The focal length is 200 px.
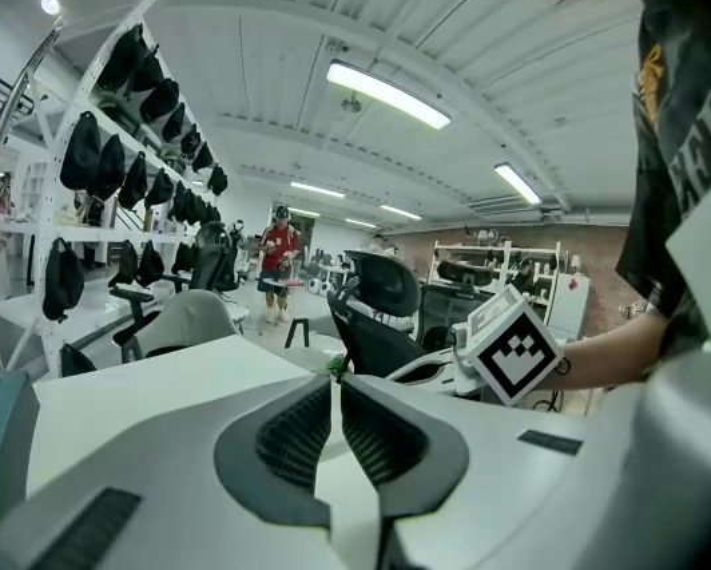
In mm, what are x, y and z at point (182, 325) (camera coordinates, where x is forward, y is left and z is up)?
(771, 829, -210)

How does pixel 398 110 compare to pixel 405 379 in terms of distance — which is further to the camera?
pixel 398 110

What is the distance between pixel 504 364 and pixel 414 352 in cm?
34.3

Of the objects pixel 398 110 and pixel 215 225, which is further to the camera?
pixel 398 110

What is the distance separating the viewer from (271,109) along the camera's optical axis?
2030mm

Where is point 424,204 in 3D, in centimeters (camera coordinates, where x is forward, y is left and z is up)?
(443.9, -163.2, 186.7)

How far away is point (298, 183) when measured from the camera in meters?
3.864

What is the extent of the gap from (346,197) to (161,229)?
347.0 centimetres

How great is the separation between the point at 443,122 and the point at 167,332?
2626 millimetres

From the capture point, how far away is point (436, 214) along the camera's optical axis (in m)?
4.386

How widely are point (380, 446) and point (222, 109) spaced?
3.664m

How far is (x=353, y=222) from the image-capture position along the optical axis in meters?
4.430

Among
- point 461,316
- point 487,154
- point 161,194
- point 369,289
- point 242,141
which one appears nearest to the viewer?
point 369,289

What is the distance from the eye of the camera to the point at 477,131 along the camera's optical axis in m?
1.918

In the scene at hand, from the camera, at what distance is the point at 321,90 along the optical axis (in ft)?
5.570

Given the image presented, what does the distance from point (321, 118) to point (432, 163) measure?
1.936m

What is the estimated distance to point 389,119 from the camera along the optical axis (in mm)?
2115

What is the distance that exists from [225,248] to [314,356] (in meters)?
0.866

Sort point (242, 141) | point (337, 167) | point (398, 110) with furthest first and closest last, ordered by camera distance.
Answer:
1. point (337, 167)
2. point (242, 141)
3. point (398, 110)

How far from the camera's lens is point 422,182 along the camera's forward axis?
351.1 centimetres

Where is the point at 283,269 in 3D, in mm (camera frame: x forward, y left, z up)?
(2302, 849, 180)

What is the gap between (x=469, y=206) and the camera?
12.927ft

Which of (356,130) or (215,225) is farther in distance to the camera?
(356,130)
